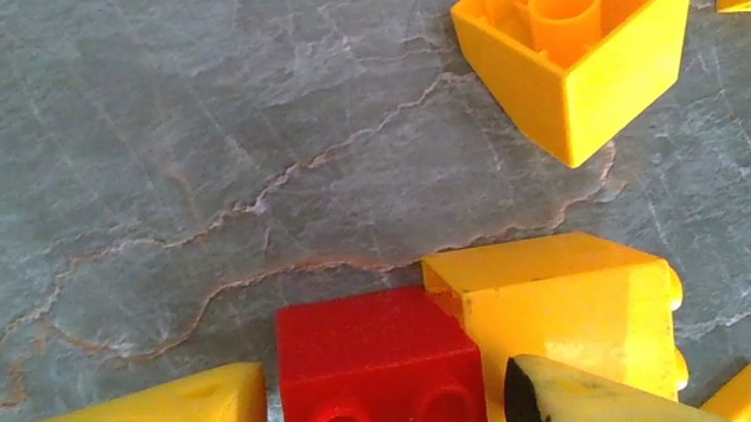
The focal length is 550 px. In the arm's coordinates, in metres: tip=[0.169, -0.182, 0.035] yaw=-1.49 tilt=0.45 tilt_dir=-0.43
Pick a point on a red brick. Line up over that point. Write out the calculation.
Red brick: pixel (374, 379)
Going straight down, the gripper lands at: (380, 387)
Error right in the picture ≈ -0.004 m
Error up in the picture ≈ 0.006 m
Picture right, in the arm's axes = (cos(yaw), sin(yaw)) = (cos(-1.49), sin(-1.49)) = (0.081, -0.997)
Picture up, in the arm's axes = (-sin(yaw), cos(yaw)) = (0.997, 0.081)
Move = error right · picture right + error up · picture up = -0.004 · (0.081, -0.997) + 0.006 · (0.997, 0.081) = (0.006, 0.004) m
Goal = tip + move = (0.169, -0.182) + (0.006, 0.004) = (0.175, -0.178) m
Distance to move = √(0.006² + 0.004²) = 0.007 m
Already lined up (within 0.02 m)? 0.007 < 0.02, so yes
